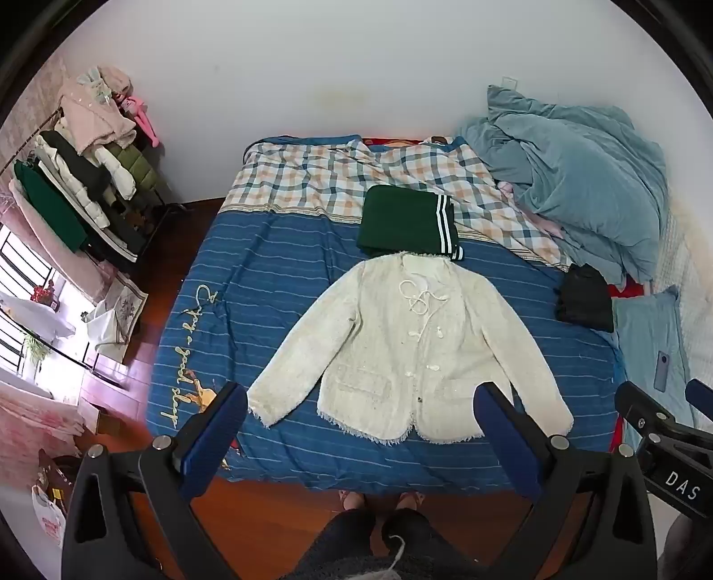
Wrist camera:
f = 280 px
folded black garment visible	yep
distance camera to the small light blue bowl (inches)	not found
pixel of the blue striped bedspread	column 267, row 285
range to the cream tweed jacket at column 401, row 357 (inches)	27.7
